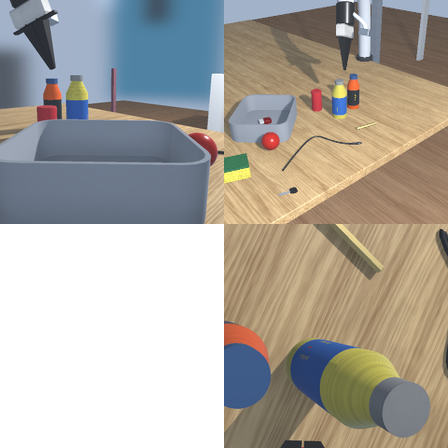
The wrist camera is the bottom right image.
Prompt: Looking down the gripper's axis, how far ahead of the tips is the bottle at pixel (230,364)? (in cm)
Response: 1.7 centimeters

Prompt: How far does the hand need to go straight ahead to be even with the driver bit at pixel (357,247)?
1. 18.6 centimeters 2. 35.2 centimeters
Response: 1. 18.6 centimeters

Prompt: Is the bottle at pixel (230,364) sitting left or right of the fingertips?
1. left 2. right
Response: 1. left

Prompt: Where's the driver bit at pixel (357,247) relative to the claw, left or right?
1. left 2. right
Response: 2. right

